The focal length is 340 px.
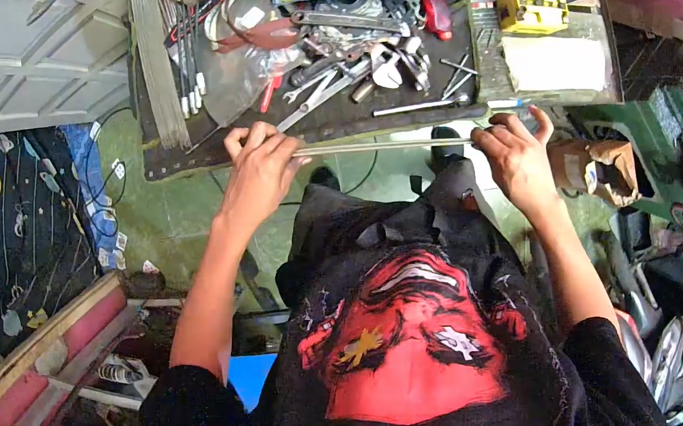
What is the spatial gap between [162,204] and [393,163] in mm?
1031

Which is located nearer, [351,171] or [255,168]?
[255,168]

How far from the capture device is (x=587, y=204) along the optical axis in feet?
4.318

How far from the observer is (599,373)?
26.3 cm

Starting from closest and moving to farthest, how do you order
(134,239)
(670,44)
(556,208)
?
1. (556,208)
2. (670,44)
3. (134,239)

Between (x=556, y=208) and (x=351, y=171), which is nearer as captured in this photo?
(x=556, y=208)

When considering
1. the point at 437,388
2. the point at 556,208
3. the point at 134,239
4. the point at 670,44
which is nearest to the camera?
the point at 437,388

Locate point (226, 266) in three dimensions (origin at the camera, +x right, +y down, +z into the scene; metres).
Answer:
(-0.145, 0.066, 0.409)

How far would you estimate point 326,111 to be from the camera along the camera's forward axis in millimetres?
558

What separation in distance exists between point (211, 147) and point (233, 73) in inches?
5.56

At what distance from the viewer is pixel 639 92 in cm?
73.7

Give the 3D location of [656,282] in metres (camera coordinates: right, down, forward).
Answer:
(1.708, 0.403, 1.253)

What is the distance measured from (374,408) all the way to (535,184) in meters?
0.321

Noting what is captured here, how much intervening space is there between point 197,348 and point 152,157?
379 millimetres

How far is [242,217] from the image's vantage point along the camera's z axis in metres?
0.418

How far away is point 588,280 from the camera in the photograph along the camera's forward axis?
1.127ft

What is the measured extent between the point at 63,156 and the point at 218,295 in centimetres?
154.9

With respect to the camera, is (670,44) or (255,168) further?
(670,44)

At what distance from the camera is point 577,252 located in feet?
1.171

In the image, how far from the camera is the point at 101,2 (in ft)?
1.679

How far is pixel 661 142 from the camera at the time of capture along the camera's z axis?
759 mm

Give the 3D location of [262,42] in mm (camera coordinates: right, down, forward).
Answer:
(-126, -259, 472)

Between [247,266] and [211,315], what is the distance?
3.536 feet
